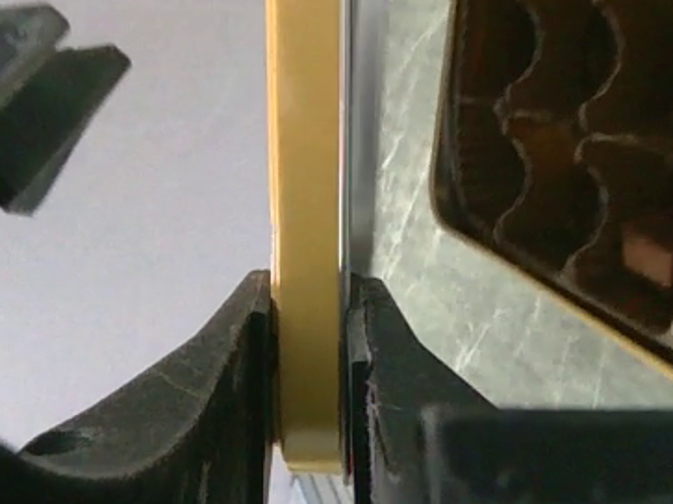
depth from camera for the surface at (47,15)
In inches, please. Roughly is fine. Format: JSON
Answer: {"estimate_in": 10}
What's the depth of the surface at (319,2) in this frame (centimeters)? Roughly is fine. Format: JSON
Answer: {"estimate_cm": 11}
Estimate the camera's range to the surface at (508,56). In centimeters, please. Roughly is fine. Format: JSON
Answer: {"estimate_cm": 27}
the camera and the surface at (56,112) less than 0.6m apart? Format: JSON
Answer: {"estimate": true}
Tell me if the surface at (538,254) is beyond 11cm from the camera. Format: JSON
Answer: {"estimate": true}
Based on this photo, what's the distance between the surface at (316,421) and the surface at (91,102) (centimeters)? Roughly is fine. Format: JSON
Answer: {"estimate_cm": 22}
